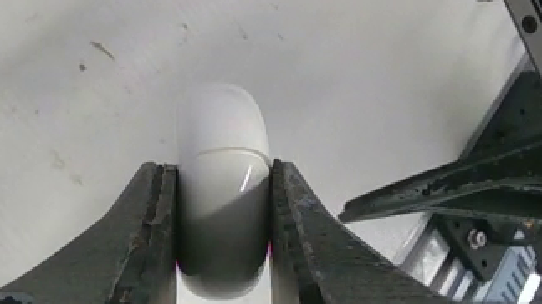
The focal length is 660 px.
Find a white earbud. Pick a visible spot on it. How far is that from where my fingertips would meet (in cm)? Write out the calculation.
Where the fingertips would meet: pixel (227, 176), depth: about 14.9 cm
White earbud: pixel (223, 149), depth: about 13.4 cm
Forward = object depth - fingertip depth = 13.4 - 14.9 = -1.5 cm
Right of the fingertips: about -0.1 cm
Down from the fingertips: about -0.7 cm
Total distance = sqrt(forward^2 + right^2 + down^2) = sqrt((-1.5)^2 + (-0.1)^2 + (-0.7)^2) = 1.7 cm
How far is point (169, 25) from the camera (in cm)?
38.9
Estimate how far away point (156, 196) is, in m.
0.12
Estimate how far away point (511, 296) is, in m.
0.51
